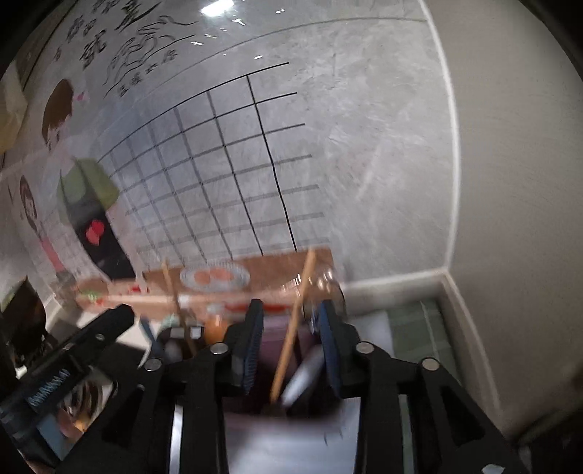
<question>Estimate depth: the spot at pixel x=284, y=251. (Unit: m) Leave out the unit.</question>
<answer>0.256</answer>
<question>Which object has the greater depth, the spot at pixel x=214, y=73 or the spot at pixel x=121, y=193?</question>
<answer>spot at pixel x=121, y=193</answer>
<question>How far away from the viewer does the spot at pixel x=191, y=103 sit, in m? Leave out the unit.</question>
<answer>0.171</answer>
<question>Roughly how much farther back than the spot at pixel x=464, y=272 is the spot at pixel x=239, y=259, in m? Leave out the unit.</question>
<answer>0.082</answer>
<question>Distance, the spot at pixel x=239, y=259 to the spot at pixel x=464, y=272, in m? Leave out the unit.</question>
<answer>0.266</answer>
